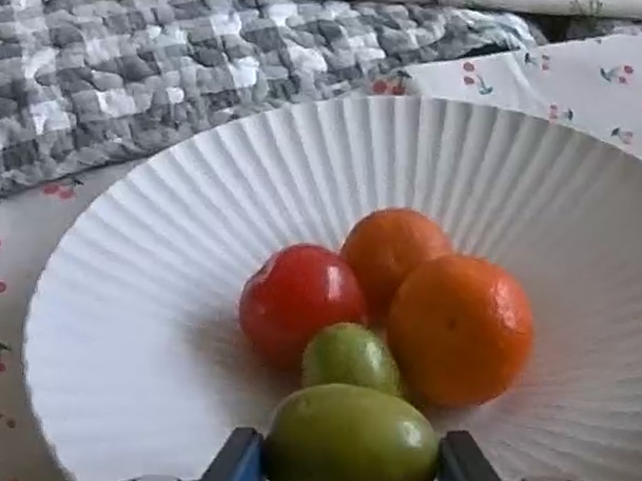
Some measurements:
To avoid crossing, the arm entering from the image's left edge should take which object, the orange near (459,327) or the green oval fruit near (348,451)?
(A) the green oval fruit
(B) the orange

(A)

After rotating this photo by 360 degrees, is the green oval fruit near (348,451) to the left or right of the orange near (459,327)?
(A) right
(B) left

(B)

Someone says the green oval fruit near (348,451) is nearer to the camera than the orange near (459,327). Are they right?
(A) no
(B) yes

(B)

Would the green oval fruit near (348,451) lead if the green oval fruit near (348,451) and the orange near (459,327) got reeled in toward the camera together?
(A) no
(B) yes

(B)

